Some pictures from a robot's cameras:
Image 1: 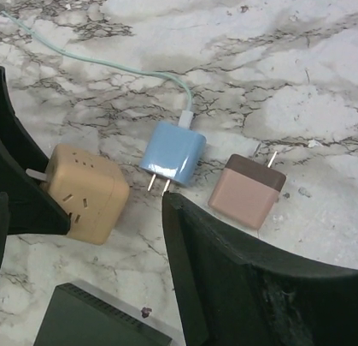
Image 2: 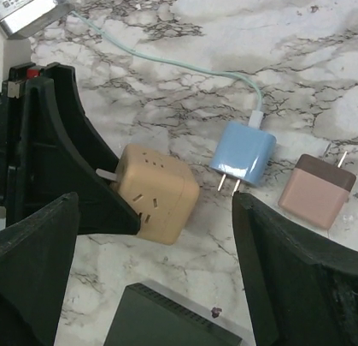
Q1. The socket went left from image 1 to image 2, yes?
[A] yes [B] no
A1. [B] no

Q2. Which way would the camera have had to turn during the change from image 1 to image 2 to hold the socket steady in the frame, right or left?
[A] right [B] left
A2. [A] right

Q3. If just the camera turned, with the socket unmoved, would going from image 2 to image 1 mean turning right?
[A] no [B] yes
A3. [B] yes

